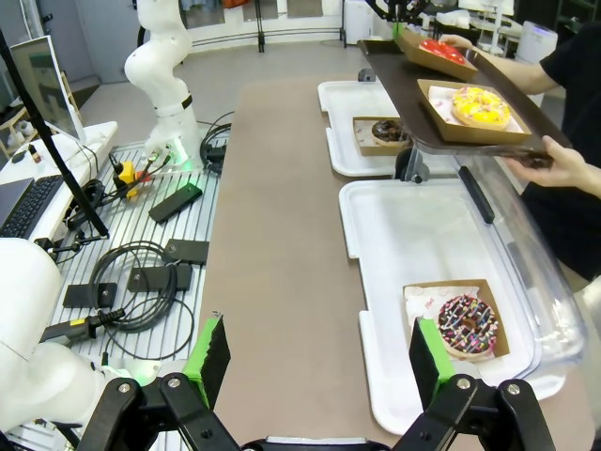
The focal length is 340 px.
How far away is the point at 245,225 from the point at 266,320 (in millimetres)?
201

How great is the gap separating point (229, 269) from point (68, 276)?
1.669 feet

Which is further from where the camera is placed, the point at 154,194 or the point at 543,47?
the point at 543,47

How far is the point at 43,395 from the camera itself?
0.926 ft

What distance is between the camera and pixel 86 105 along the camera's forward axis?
11.000ft

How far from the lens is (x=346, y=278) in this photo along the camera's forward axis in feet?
1.76

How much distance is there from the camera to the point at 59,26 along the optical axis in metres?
3.14

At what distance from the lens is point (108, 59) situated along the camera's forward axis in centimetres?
352.0

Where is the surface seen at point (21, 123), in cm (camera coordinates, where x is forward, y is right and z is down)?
(216.2, -245.8, -96.5)

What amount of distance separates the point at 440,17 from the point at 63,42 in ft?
15.17

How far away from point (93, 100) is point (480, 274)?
174.12 inches

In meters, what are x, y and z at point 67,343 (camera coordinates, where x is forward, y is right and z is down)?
(0.591, -0.505, 0.239)

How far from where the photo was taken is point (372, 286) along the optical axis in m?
0.51

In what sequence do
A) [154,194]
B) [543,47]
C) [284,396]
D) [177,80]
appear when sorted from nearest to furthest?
[284,396]
[177,80]
[154,194]
[543,47]

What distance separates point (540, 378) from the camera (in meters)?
0.38

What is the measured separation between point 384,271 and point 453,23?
2.73m

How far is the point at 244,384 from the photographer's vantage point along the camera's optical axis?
0.43m

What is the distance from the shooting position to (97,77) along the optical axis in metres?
3.80

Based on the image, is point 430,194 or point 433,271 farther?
point 430,194

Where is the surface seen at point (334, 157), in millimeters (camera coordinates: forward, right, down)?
(710, 73, -161)

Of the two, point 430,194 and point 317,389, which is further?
point 430,194

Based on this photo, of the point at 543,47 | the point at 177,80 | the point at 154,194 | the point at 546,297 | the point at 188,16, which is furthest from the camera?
the point at 188,16

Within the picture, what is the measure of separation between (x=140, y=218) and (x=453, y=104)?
31.36 inches
